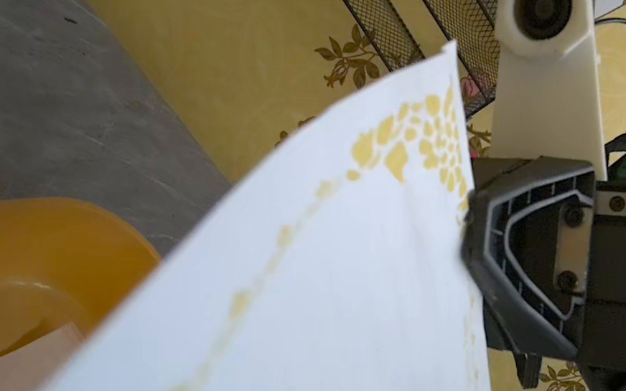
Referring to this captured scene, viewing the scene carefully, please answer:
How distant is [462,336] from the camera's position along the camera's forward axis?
123 millimetres

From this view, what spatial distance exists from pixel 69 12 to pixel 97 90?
0.328 feet

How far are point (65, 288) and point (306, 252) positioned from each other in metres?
0.327

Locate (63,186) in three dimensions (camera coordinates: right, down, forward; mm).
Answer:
(-179, -4, 429)

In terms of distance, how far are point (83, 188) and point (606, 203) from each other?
403 mm

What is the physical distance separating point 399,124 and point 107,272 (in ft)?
1.002

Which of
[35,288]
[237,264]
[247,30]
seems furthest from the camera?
[247,30]

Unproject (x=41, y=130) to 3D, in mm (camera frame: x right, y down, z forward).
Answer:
(-201, -45, 450)

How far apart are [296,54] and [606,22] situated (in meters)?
0.404

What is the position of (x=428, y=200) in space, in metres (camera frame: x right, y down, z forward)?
(0.025, 0.001, 0.099)

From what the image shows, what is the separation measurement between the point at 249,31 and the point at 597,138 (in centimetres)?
57.3

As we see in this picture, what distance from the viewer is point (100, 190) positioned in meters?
0.457

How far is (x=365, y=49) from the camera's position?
25.32 inches

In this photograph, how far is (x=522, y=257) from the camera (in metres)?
0.146

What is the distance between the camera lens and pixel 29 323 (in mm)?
330

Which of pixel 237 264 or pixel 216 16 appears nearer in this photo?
pixel 237 264

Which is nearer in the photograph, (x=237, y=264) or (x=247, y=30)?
(x=237, y=264)

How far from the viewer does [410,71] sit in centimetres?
8.6

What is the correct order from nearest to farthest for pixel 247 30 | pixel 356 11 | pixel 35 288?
pixel 35 288 → pixel 356 11 → pixel 247 30

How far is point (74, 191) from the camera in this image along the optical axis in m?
0.433

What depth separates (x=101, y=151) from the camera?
49.2 cm

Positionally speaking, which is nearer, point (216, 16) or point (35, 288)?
point (35, 288)

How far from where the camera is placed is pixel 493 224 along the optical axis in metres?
0.126
